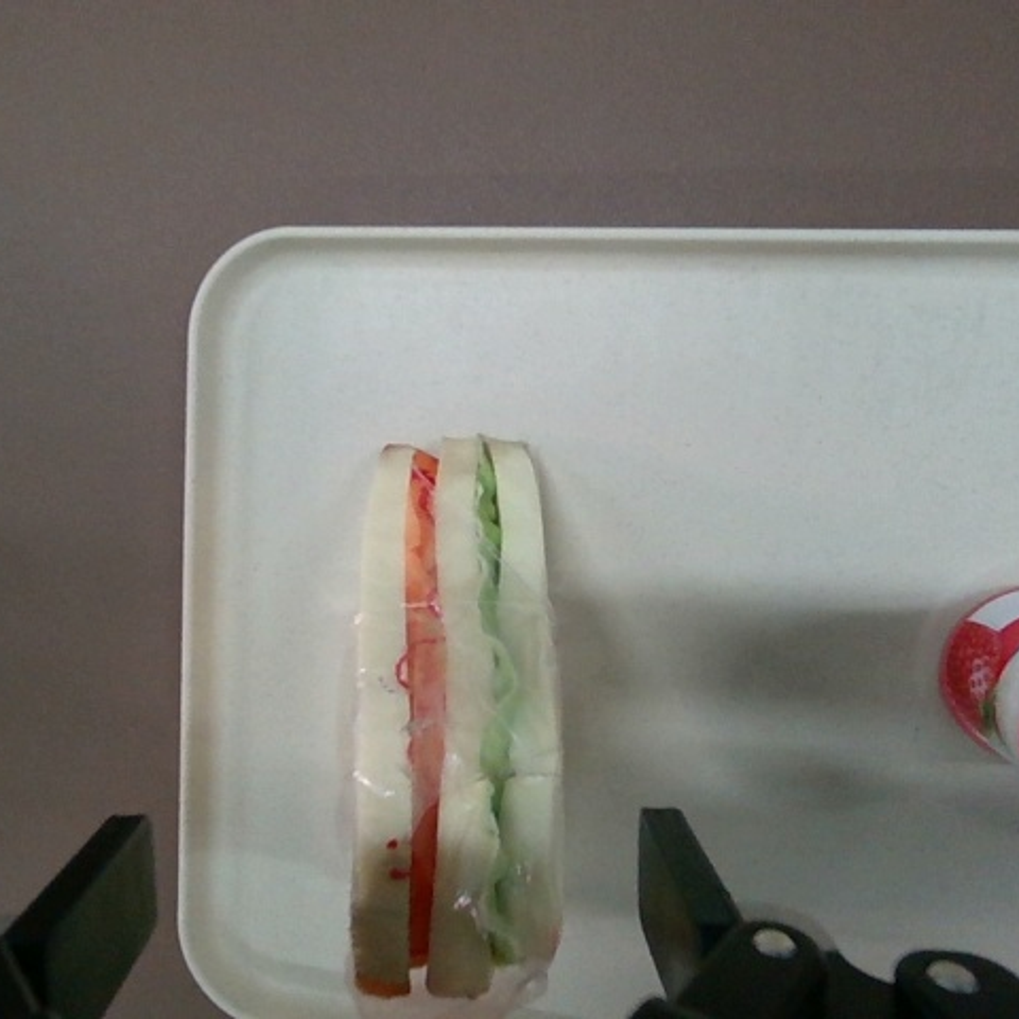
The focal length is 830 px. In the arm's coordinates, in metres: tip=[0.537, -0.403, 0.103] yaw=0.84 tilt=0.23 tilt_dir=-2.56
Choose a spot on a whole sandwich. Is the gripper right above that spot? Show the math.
Whole sandwich: at (455, 718)
Spot straight below the gripper: (409, 757)
Gap right in the picture ≈ 0.008 m
Gap up in the picture ≈ 0.006 m
Picture right, in the arm's axes = (cos(yaw), sin(yaw)) = (cos(0.84), sin(0.84)) = (0.667, 0.745)
Picture up, in the arm's axes = (-sin(yaw), cos(yaw)) = (-0.745, 0.667)
Move = gap right × picture right + gap up × picture up = 0.008 × (0.667, 0.745) + 0.006 × (-0.745, 0.667) = (0.001, 0.010) m
Target = tip + move = (0.537, -0.403) + (0.001, 0.010) = (0.538, -0.393) m
Distance to move = √(0.001² + 0.010²) = 0.010 m
Lined up (within 0.02 m)? 0.010 < 0.02, so yes
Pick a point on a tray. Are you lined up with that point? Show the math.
Tray: at (788, 404)
Spot straight below the gripper: (409, 757)
Gap right in the picture ≈ 0.090 m
Gap up in the picture ≈ 0.077 m
Picture right, in the arm's axes = (cos(yaw), sin(yaw)) = (cos(0.84), sin(0.84)) = (0.667, 0.745)
Picture up, in the arm's axes = (-sin(yaw), cos(yaw)) = (-0.745, 0.667)
Move = gap right × picture right + gap up × picture up = 0.090 × (0.667, 0.745) + 0.077 × (-0.745, 0.667) = (0.003, 0.118) m
Target = tip + move = (0.537, -0.403) + (0.003, 0.118) = (0.540, -0.285) m
Distance to move = √(0.003² + 0.118²) = 0.118 m
Lined up (within 0.02 m)? 0.118 ≥ 0.02, so no
